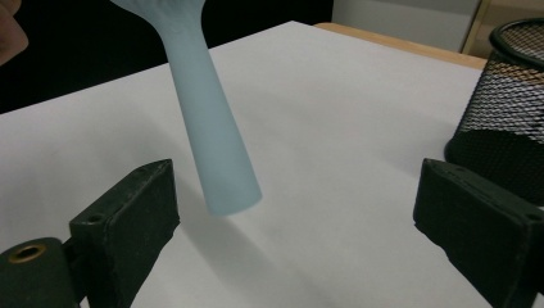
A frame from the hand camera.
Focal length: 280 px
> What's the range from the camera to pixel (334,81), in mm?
about 349 millimetres
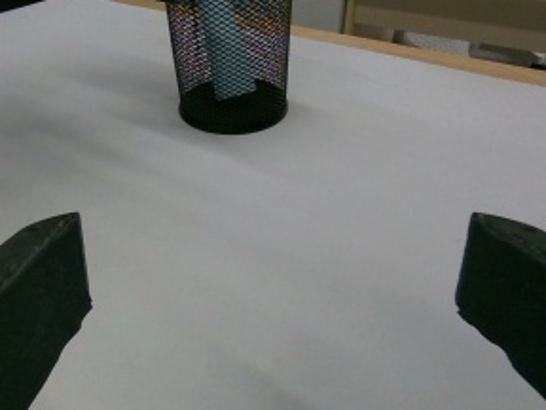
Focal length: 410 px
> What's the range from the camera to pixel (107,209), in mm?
about 223 millimetres
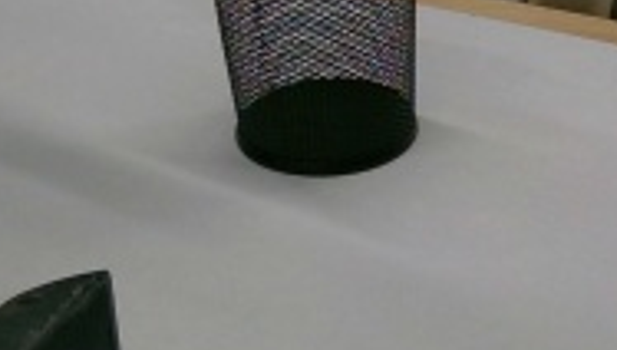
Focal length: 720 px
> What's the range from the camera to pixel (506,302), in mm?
about 229 millimetres
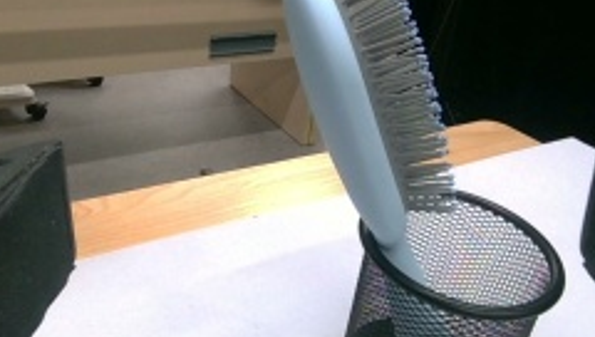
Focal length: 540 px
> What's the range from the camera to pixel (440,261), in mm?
about 284 millimetres
